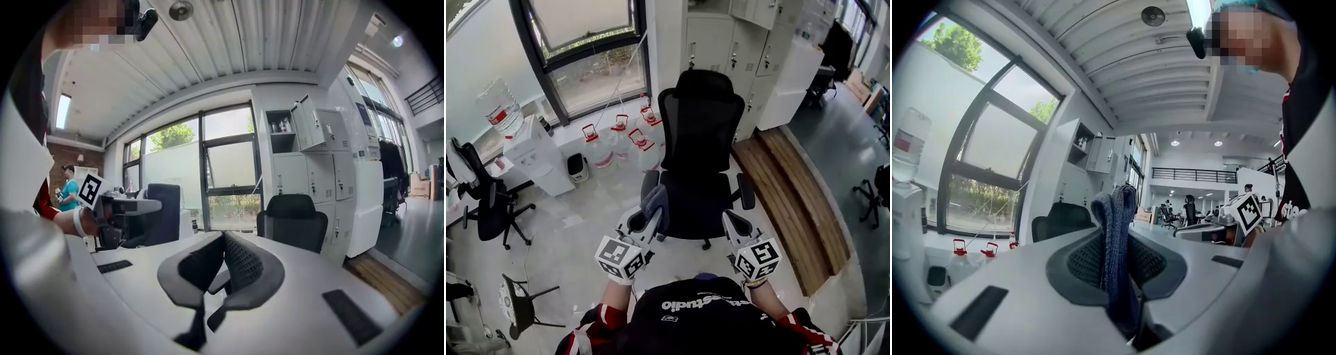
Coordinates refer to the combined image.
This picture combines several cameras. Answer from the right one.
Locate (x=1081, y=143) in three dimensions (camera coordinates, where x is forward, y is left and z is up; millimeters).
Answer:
(1144, 358, 371)

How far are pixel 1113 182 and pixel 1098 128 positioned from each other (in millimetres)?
1118

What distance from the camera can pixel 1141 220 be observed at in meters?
5.156

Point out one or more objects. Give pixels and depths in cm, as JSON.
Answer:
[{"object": "cloth", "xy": [1118, 242], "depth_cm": 7.8}, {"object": "chair", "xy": [1061, 218], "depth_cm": 73.3}]

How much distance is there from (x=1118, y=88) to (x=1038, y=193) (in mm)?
2011

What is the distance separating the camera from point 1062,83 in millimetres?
1201

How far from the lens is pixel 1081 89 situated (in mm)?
1422

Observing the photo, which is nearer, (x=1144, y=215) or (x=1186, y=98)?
(x=1186, y=98)

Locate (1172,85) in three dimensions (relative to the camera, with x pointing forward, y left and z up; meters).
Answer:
(1.254, -0.952, 1.453)

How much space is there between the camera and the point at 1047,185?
86.4cm

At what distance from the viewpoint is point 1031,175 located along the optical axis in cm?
113.5

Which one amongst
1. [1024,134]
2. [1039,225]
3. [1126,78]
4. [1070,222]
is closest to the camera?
[1039,225]

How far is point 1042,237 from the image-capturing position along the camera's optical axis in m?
0.623

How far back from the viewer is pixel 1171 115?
5.744ft

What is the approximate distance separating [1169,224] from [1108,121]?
4.727 metres

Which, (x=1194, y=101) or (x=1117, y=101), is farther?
(x=1117, y=101)

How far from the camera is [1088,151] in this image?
3.831ft

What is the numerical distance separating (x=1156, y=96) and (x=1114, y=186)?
1.760 metres
